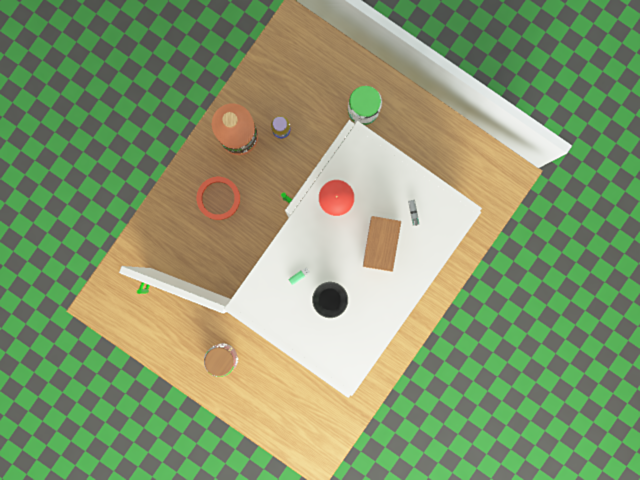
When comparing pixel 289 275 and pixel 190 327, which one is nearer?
pixel 289 275

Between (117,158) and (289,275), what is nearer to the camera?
(289,275)

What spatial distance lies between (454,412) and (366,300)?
1436 millimetres

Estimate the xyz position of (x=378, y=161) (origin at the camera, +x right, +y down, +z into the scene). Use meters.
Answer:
(0.115, -0.154, 2.519)

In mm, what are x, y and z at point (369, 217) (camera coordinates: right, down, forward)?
(97, -44, 2516)

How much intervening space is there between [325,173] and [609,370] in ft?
5.498

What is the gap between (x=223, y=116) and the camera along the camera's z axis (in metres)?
2.652

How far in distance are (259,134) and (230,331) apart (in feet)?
1.506

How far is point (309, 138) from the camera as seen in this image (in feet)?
9.721

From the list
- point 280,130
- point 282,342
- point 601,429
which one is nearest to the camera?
point 282,342

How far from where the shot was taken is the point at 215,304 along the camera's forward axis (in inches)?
98.83

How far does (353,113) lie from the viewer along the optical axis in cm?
283.6

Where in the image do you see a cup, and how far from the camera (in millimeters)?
(330,300), 2507 millimeters

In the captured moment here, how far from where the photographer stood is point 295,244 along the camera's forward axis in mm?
2514

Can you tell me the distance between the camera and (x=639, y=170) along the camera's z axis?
3.878 meters

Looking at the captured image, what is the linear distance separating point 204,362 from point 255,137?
514mm

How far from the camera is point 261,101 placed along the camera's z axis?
2966mm

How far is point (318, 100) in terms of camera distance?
9.730ft
